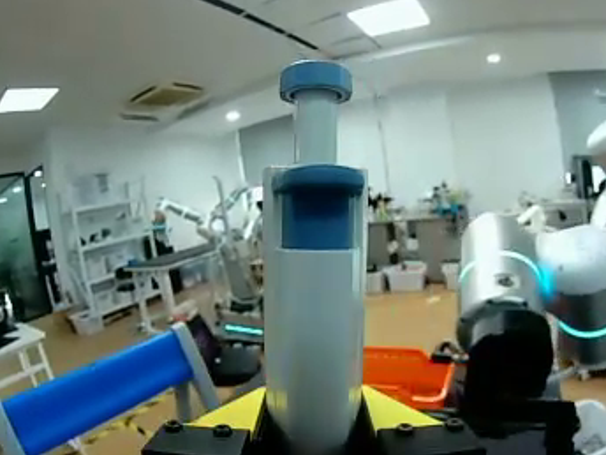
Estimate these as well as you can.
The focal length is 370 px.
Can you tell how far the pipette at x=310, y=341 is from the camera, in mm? 84
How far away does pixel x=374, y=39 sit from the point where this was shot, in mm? 3442
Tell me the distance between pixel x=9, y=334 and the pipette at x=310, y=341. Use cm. 213.0
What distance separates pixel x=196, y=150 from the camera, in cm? 605.2
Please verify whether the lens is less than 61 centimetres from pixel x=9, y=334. nope
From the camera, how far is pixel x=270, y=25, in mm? 2837
